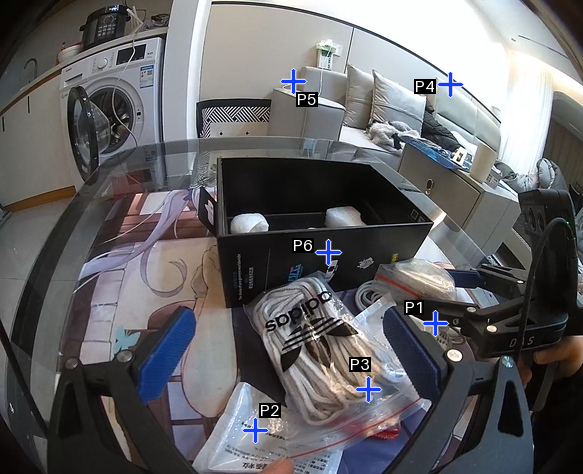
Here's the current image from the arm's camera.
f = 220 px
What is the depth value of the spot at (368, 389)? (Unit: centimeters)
9.0 cm from the camera.
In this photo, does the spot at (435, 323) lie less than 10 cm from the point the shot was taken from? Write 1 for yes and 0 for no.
0
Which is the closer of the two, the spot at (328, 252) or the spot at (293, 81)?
It looks like the spot at (328, 252) is nearer.
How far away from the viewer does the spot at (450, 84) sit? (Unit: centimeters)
Looks like 136.9 cm.
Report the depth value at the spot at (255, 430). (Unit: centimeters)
I'd say 9.5 cm.
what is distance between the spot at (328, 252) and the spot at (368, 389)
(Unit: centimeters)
Approximately 9.1 cm.
